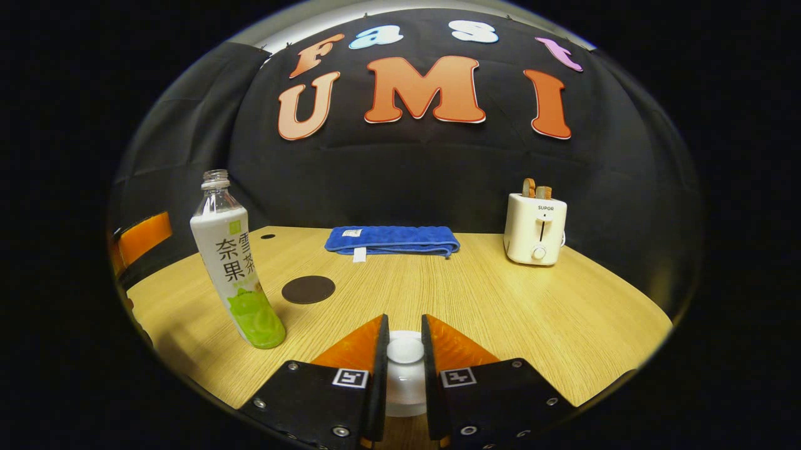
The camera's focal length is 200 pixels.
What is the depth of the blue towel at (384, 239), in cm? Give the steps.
Real size: about 39.1 cm
Edges: (329, 238), (458, 242)
Size in pixels = sqrt((458 - 329)^2 + (242 - 238)^2) = 129 px
Distance from the camera = focal length * real size / size in pixels = 200 * 39.1 / 129 = 60.6 cm
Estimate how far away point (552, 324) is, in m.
0.195
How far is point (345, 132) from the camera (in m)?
0.630
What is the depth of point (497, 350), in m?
0.176
